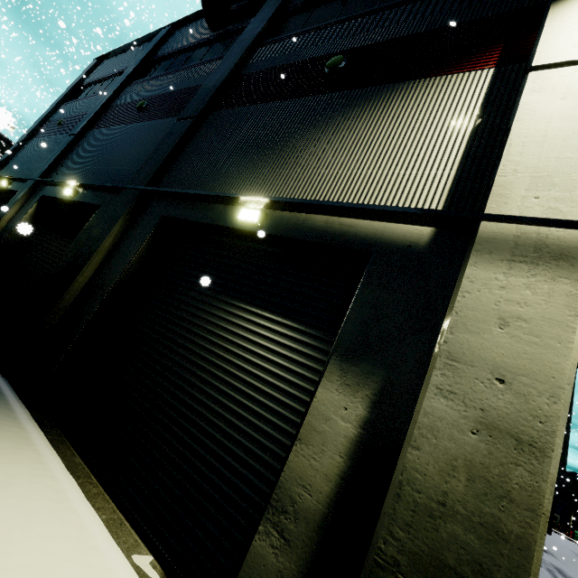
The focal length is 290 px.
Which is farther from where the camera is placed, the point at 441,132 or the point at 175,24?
the point at 175,24

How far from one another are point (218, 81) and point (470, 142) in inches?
288

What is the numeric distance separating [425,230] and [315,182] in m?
2.08

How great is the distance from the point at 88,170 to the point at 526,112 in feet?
39.3

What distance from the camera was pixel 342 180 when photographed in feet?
15.3

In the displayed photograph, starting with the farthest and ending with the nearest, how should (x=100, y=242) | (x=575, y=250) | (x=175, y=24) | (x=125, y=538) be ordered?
(x=175, y=24) → (x=100, y=242) → (x=125, y=538) → (x=575, y=250)

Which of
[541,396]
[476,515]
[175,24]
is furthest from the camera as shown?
[175,24]

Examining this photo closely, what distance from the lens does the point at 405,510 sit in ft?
7.64

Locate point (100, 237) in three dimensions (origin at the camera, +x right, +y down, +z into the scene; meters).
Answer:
(-4.43, -1.22, 6.80)

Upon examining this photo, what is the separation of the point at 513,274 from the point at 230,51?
10.2 m

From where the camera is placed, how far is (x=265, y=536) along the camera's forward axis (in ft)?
9.29

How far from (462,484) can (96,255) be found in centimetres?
753

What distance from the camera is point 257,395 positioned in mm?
3920

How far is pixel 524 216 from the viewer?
116 inches

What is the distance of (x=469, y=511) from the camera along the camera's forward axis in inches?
85.7

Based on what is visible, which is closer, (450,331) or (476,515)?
(476,515)

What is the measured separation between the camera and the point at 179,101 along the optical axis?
9.40 m

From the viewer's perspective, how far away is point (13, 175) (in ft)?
47.0

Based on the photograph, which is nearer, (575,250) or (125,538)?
(575,250)

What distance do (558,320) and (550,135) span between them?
2.27 meters

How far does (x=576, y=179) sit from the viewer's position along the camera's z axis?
2955 millimetres

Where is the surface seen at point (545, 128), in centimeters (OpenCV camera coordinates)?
(298, -186, 336)

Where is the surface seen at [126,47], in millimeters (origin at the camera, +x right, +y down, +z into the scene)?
(-9369, -13963, 16703)
